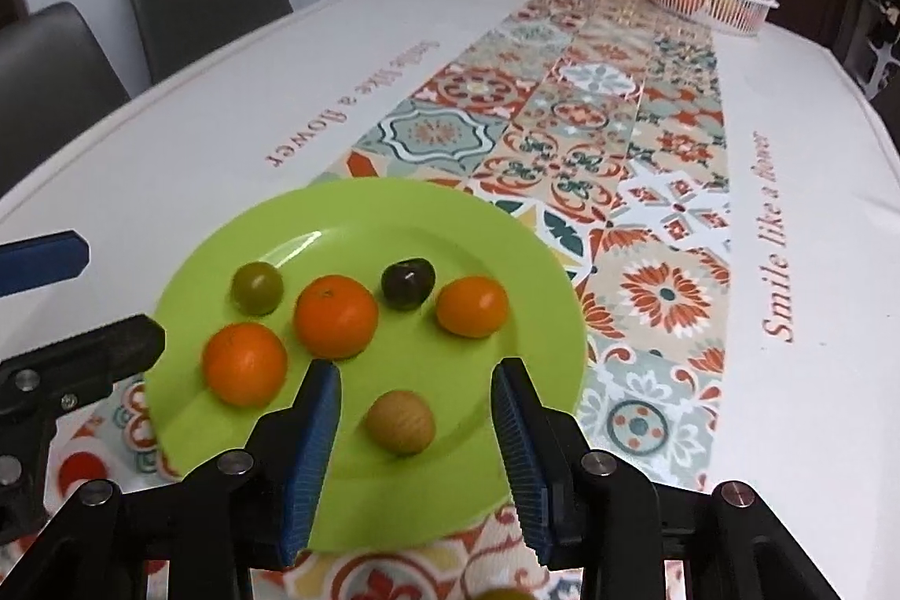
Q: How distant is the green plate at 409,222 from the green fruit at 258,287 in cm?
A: Approx. 9.7 centimeters
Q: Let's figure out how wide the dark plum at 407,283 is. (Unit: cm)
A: Approx. 2.7 centimeters
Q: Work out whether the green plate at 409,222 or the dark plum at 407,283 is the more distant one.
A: The green plate
